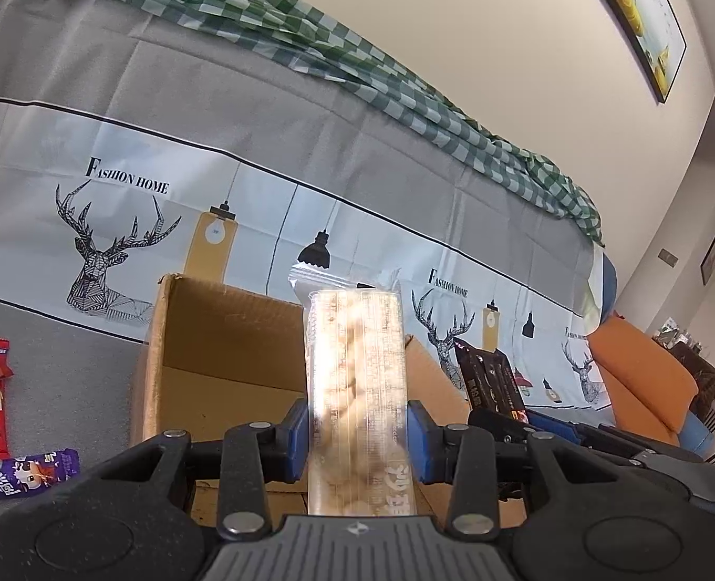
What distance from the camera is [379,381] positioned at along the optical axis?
0.145 m

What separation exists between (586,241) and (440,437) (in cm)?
125.5

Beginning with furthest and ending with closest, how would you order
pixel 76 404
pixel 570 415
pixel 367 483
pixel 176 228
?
pixel 570 415, pixel 176 228, pixel 76 404, pixel 367 483

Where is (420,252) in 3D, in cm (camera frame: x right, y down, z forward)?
(11.9, -7.3, 73.5)

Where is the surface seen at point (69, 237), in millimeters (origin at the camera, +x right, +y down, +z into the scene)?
(-378, -77, 408)

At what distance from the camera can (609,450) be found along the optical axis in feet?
0.632

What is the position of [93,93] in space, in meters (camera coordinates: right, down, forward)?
(-0.357, -0.276, 0.393)

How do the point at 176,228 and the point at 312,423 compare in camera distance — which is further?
the point at 176,228

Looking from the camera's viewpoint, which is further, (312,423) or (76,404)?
(76,404)

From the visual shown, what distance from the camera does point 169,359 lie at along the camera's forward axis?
34.4 cm

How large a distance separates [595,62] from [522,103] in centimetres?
41.0

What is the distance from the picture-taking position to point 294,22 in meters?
0.494

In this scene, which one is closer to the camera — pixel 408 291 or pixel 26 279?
pixel 26 279

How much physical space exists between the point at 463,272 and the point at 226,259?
485 mm

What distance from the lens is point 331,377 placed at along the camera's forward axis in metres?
0.143

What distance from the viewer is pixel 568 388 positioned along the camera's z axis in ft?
3.220

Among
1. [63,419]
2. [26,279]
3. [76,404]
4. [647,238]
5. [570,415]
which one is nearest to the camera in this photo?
[63,419]

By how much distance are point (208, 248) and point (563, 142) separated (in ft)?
3.476

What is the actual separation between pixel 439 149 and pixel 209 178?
0.432 m

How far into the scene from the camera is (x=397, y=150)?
2.190ft

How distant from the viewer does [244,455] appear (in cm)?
8.1

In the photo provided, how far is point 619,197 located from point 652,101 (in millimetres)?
484

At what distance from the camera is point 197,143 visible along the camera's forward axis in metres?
0.497
